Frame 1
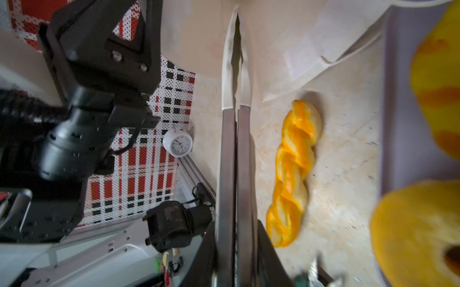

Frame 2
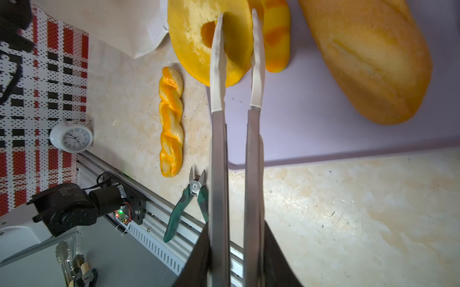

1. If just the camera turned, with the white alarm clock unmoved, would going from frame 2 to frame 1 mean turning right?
no
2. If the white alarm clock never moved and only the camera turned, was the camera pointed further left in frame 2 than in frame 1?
no
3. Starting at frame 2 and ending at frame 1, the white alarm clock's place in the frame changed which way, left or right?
right
